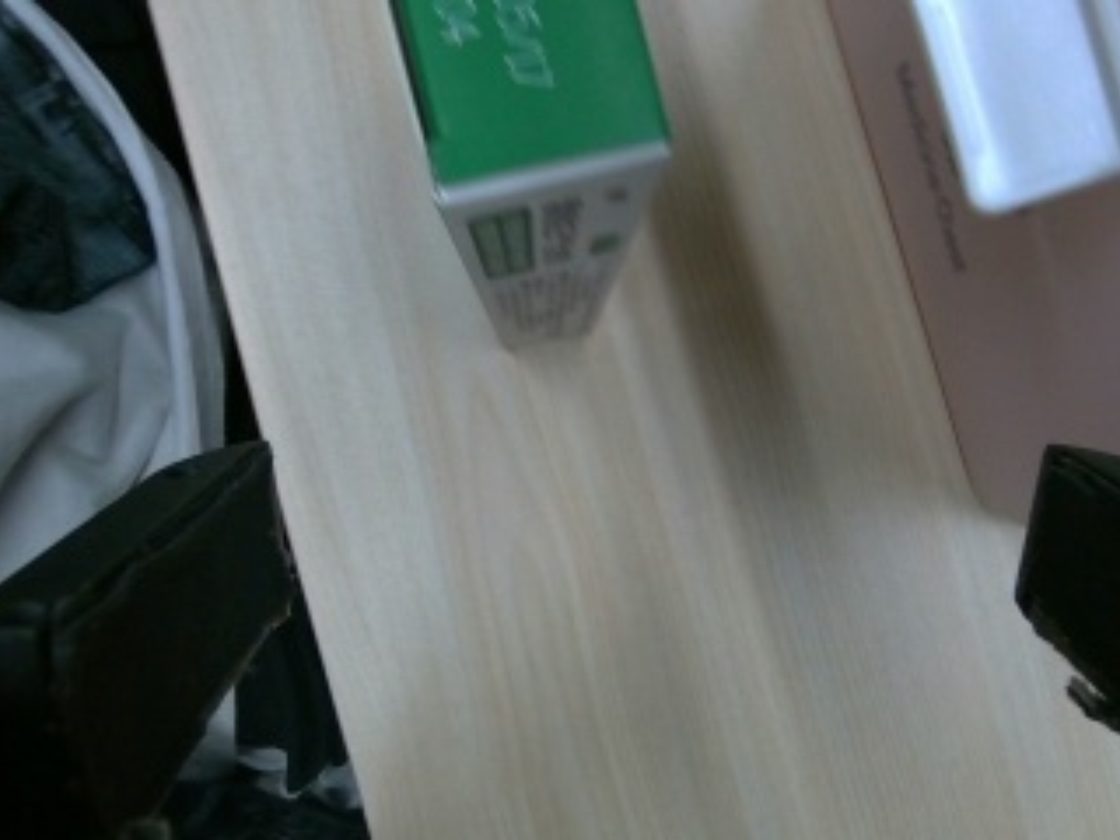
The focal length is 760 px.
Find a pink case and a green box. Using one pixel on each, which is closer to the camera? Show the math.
Pink case: at (1104, 278), depth ≈ 14.7 cm
Green box: at (540, 134), depth ≈ 8.4 cm
Compare the depths: 8.4 < 14.7
Closer: green box
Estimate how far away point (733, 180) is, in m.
0.228
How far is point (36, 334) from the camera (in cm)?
23.0
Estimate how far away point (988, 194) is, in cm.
12.5
